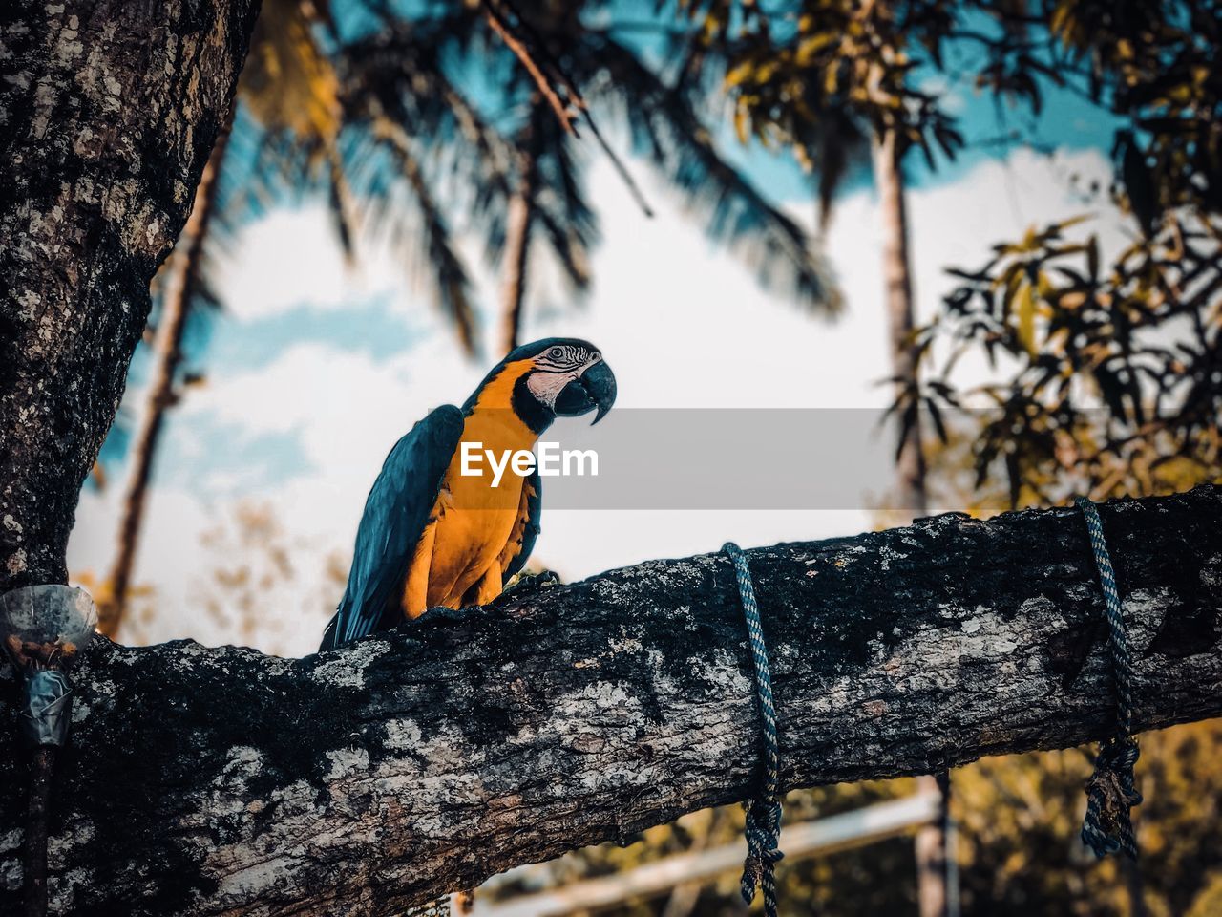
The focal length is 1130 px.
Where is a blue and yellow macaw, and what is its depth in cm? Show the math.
Position in the image: (459, 509)
Opposite edges: (330, 649), (581, 343)
Apparent span = √((581 - 330)² + (649 - 343)²) = 396 px
Physical span ≈ 47.0 cm
Depth = focal length × physical span / apparent span = 1130 × 47.0 / 396 = 134.1 cm
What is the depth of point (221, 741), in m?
0.783
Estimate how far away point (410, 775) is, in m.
0.800
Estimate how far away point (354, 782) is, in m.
0.792
